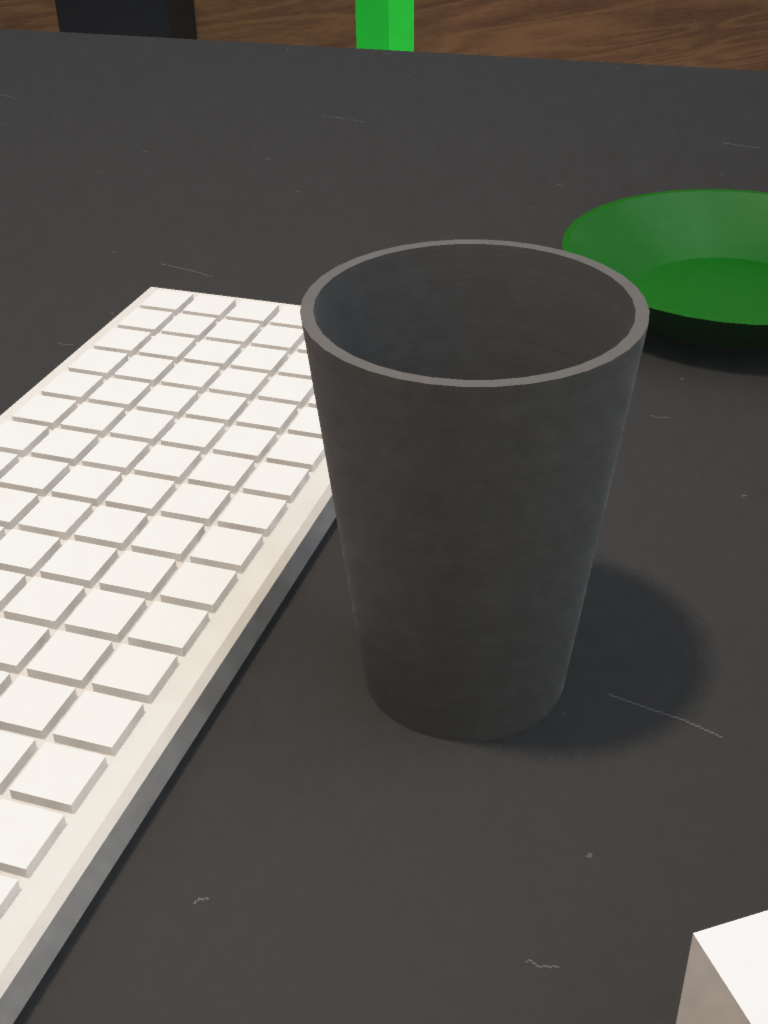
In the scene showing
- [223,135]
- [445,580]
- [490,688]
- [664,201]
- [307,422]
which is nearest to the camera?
[445,580]

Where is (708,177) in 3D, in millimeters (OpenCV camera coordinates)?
(174, -180, 669)

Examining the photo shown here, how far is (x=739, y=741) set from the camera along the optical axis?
317 mm

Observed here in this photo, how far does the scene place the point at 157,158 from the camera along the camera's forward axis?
27.98 inches

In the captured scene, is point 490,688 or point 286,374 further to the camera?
point 286,374

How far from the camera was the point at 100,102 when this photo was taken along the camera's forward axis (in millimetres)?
807

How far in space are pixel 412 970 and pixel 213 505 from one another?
16.5cm

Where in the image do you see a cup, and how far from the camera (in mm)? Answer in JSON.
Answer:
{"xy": [470, 465], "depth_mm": 261}

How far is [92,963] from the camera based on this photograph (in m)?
0.266

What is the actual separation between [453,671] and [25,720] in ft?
0.345

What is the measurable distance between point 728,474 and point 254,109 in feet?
1.580

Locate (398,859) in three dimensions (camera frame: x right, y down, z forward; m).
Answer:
(0.003, 0.080, 0.287)

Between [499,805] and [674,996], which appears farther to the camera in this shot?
[499,805]

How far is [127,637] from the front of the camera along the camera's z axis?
1.095 feet

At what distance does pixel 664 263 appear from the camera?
1.845 ft

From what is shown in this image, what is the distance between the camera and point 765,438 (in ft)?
1.449

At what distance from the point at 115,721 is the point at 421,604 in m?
0.081

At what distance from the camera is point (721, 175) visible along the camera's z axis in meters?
0.671
